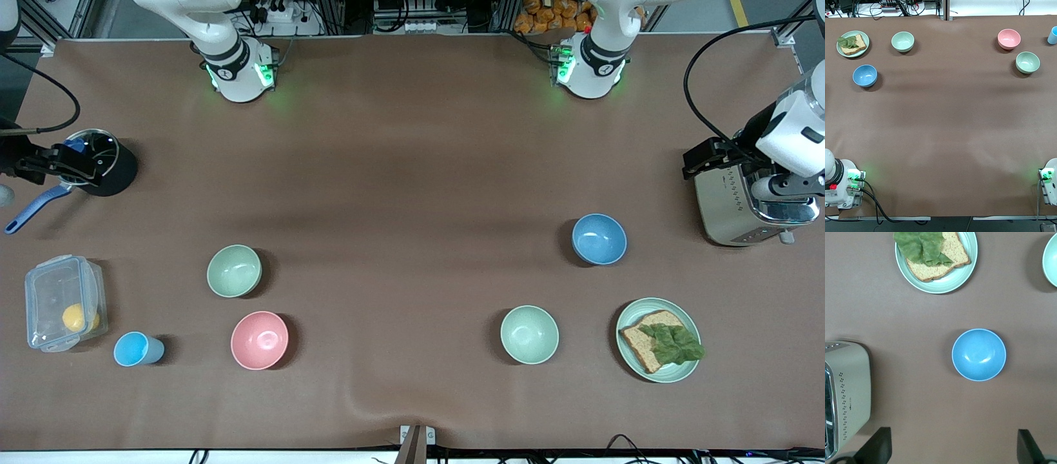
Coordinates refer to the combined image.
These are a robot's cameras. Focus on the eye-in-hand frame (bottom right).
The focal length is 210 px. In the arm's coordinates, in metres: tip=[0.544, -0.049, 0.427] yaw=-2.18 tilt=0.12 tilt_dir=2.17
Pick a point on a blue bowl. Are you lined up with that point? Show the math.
Blue bowl: at (979, 355)
Where the gripper would land: (970, 351)
Gap right in the picture ~ 0.023 m
Gap up in the picture ~ -0.011 m
Picture right, in the arm's axes = (cos(yaw), sin(yaw)) = (cos(-2.18), sin(-2.18)) = (-0.572, -0.820)
Picture up, in the arm's axes = (-sin(yaw), cos(yaw)) = (0.820, -0.572)
Move = gap right * picture right + gap up * picture up = 0.023 * (-0.572, -0.820) + (-0.011) * (0.820, -0.572) = (-0.022, -0.013) m
Goal = tip + move = (0.544, -0.049) + (-0.022, -0.013) = (0.522, -0.062) m
Length of the move = sqrt((-0.022)**2 + (-0.013)**2) = 0.026 m
Lined up (within 0.02 m)? 0.026 >= 0.02, so no
